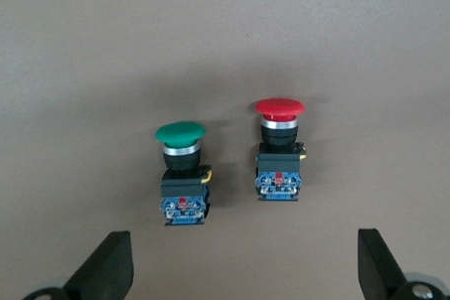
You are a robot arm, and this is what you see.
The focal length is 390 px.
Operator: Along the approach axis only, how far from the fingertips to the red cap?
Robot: ~5.4in
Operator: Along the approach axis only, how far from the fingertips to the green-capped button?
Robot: ~5.4in
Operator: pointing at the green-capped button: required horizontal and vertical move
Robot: left: 2.2in / up: 0.6in
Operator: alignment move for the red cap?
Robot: right: 0.6in / up: 1.3in
